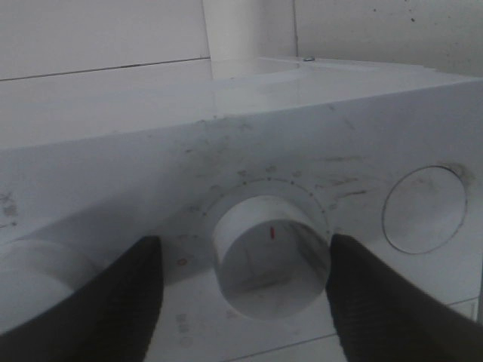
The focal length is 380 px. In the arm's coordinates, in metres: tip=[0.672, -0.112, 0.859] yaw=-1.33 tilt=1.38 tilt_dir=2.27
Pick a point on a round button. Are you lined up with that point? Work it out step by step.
Round button: at (425, 207)
Where the gripper would land if lowered vertically: (242, 264)
Error right in the image ≈ -0.011 m (measured in the arm's xy plane; from this camera angle, the point appears right of the landing spot)
Error up in the image ≈ -0.003 m
Image right, in the arm's axes = (cos(yaw), sin(yaw)) = (cos(-1.33), sin(-1.33)) = (0.238, -0.971)
Image up, in the arm's axes = (-sin(yaw), cos(yaw)) = (0.971, 0.238)
Move = error right × image right + error up × image up = -0.011 × (0.238, -0.971) + (-0.003) × (0.971, 0.238) = (-0.006, 0.010) m
Goal = tip + move = (0.672, -0.112) + (-0.006, 0.010) = (0.666, -0.102) m
Distance to move = √((-0.006)² + 0.010²) = 0.012 m
Lined up (within 0.02 m)? 0.012 < 0.02, so yes
